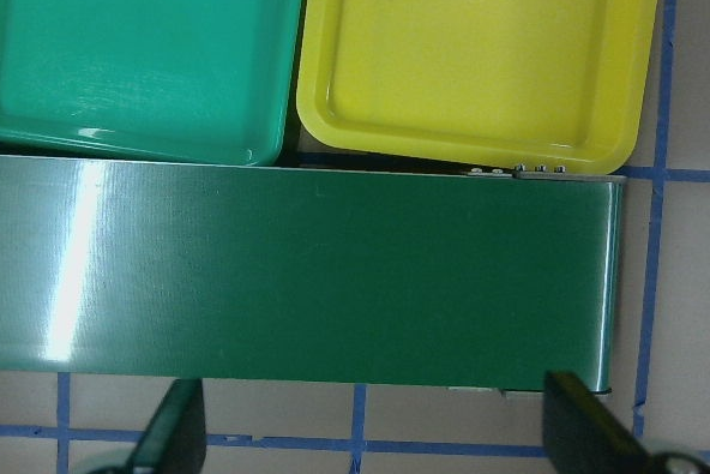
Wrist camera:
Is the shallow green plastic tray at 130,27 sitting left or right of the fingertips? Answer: Left, as far as I can tell.
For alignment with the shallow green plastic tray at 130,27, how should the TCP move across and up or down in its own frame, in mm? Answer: The gripper should go 171 millimetres left and 152 millimetres up.
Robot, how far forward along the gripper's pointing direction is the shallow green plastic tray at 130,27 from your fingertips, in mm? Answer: Still 301 millimetres.
